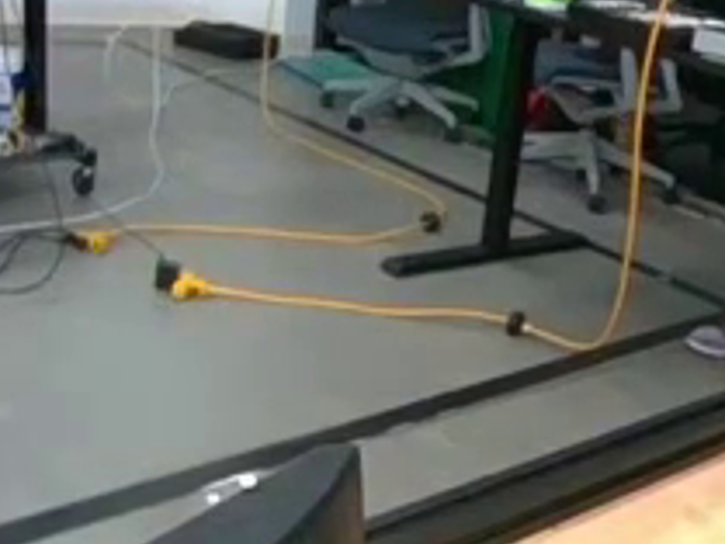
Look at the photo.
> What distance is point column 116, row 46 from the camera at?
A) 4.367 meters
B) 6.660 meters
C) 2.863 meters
A
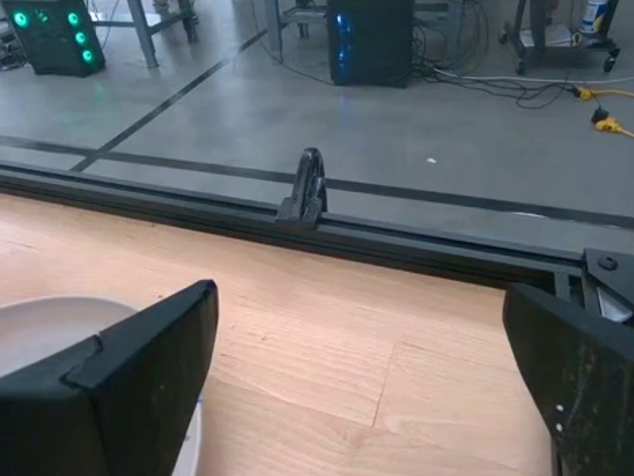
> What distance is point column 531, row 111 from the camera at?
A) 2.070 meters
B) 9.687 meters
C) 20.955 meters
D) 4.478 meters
A
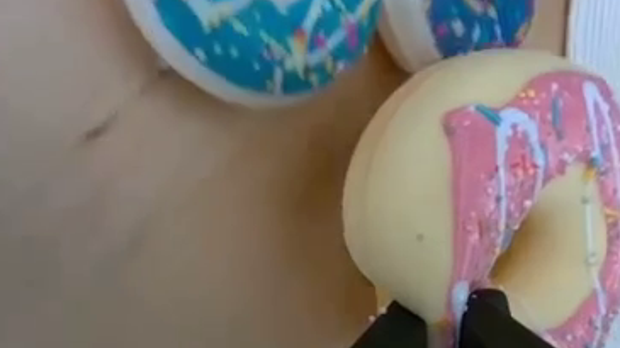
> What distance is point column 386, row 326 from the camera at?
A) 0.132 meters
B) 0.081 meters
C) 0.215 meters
B
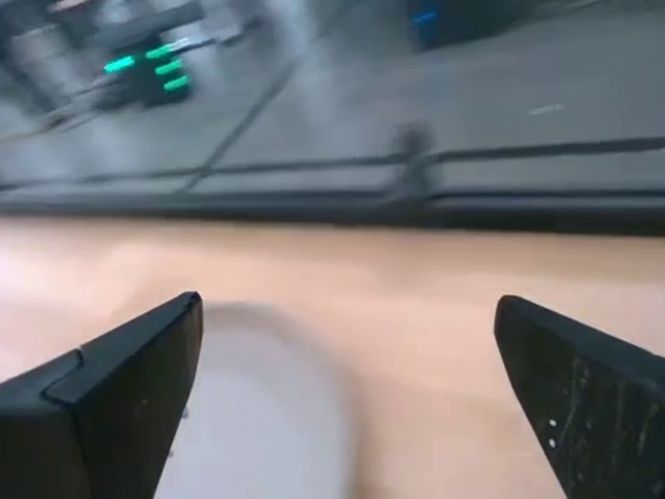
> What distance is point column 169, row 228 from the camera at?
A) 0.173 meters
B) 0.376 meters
B
